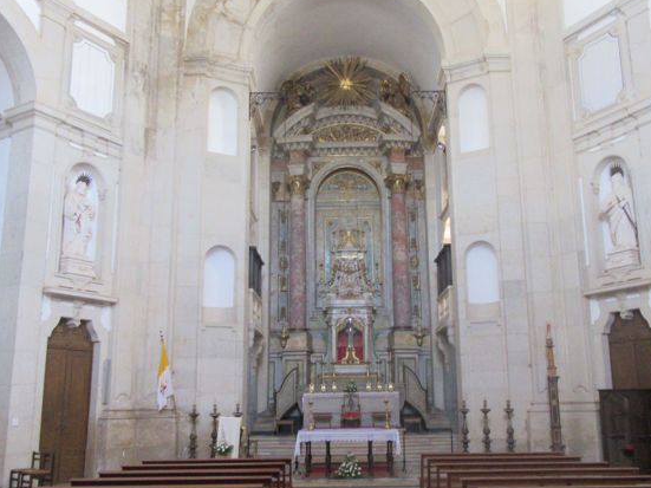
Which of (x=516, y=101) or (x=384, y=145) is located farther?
(x=384, y=145)

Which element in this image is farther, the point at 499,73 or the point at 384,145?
the point at 384,145

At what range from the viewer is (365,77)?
25.9 m

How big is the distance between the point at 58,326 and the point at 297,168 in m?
13.0

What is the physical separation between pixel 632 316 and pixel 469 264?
381 cm

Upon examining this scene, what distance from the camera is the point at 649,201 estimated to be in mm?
13307

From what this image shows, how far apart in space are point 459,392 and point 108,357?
24.5 ft

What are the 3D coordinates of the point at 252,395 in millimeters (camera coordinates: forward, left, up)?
(22435, 2278, -4719)

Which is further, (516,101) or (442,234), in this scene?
(442,234)

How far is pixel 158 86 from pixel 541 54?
867cm

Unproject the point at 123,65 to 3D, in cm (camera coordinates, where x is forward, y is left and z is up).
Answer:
(1578, 437, 386)

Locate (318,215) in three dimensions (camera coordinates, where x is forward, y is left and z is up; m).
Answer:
(25.81, 0.25, 1.02)

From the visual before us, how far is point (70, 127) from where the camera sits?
14343 millimetres

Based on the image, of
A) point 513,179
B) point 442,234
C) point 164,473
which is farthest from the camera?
point 442,234

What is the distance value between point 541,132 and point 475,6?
3577 mm

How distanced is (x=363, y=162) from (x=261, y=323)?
7.08 metres

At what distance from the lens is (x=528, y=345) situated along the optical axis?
48.8 feet

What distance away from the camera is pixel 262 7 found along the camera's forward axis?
57.5 feet

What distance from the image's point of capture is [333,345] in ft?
77.8

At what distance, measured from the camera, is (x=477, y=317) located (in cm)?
1565

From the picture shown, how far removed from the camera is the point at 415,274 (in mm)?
24815

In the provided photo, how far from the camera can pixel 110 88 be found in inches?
608

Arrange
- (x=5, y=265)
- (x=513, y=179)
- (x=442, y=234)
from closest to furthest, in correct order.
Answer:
(x=5, y=265) → (x=513, y=179) → (x=442, y=234)
